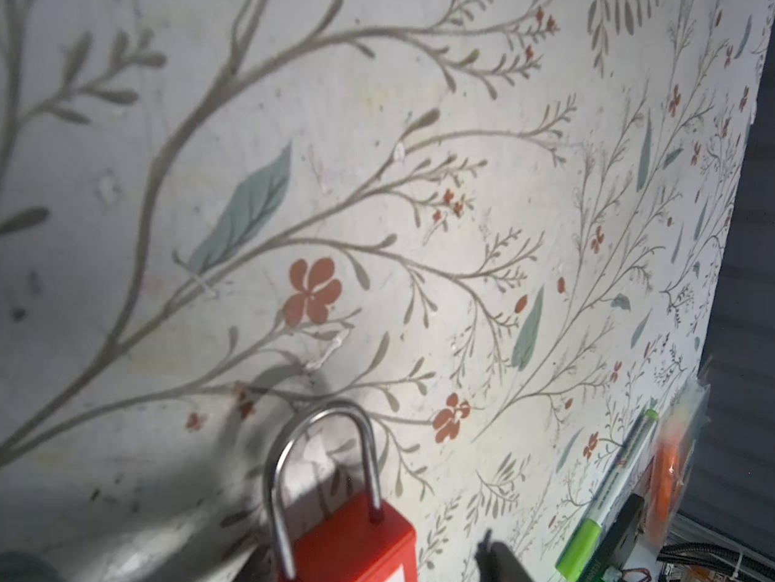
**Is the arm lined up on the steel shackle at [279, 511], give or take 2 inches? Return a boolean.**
true

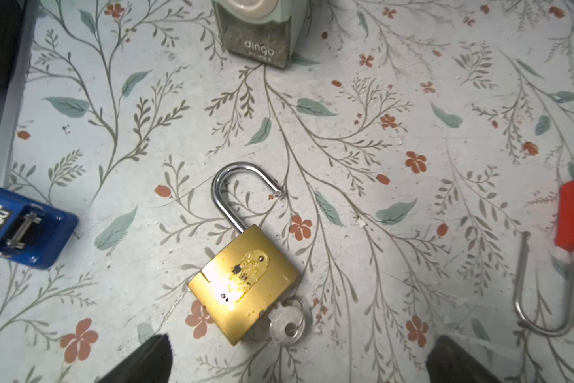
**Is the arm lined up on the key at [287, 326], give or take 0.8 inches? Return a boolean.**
false

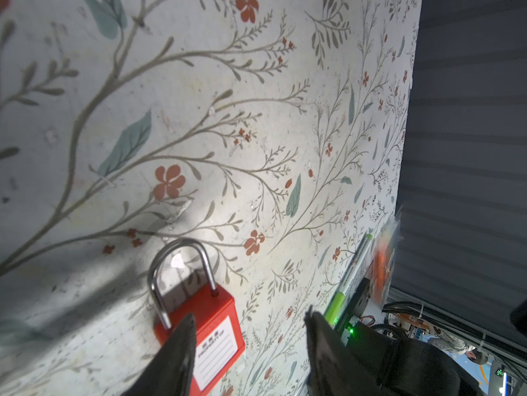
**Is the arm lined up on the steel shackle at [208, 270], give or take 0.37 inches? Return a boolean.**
false

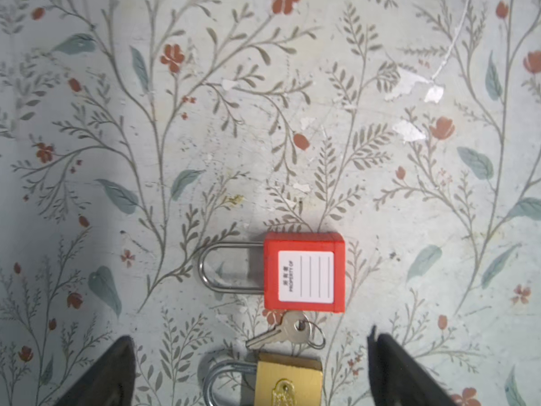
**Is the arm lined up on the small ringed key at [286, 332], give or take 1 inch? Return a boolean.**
false

